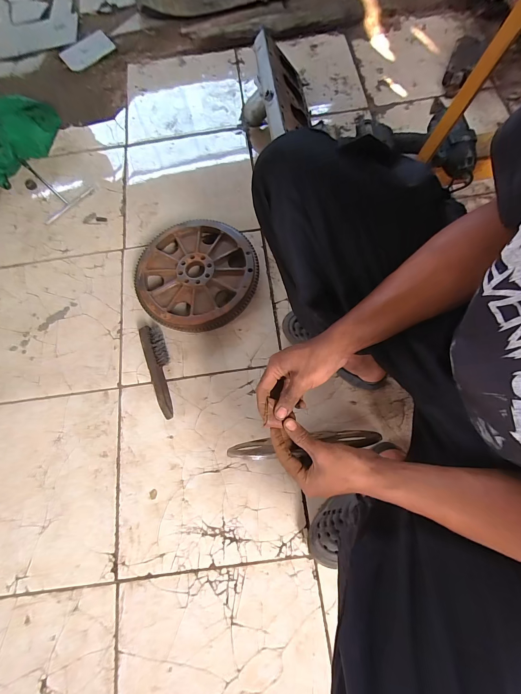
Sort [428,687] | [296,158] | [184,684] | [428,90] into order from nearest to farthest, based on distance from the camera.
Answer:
[428,687]
[296,158]
[184,684]
[428,90]

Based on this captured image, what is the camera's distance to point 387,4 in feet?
3.454

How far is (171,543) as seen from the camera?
2.051ft

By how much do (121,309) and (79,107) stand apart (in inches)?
34.13

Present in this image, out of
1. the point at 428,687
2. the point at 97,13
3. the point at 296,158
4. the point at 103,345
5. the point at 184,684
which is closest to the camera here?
the point at 428,687

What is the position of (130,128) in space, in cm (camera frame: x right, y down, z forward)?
(-43.3, -72.8, 98.9)

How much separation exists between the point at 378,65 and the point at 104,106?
96.3 centimetres

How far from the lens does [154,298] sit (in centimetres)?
75.7

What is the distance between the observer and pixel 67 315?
79.4 cm

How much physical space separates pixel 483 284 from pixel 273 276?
1.874 feet

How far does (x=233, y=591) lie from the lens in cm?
60.0

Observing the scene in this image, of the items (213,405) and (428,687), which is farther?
(213,405)

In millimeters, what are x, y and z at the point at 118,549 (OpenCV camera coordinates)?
(-300, 428, 627)

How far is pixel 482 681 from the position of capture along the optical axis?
0.240 metres

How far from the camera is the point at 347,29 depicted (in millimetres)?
1053

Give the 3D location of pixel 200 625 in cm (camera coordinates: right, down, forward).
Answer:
(-11.7, 54.7, 58.1)

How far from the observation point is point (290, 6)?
42.28 inches

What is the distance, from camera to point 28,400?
726mm

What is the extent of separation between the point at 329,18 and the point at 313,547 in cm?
163.6

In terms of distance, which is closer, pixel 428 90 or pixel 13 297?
pixel 13 297

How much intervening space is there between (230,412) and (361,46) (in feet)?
4.357

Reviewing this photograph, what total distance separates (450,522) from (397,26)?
155.4cm

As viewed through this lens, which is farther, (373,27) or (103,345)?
(373,27)
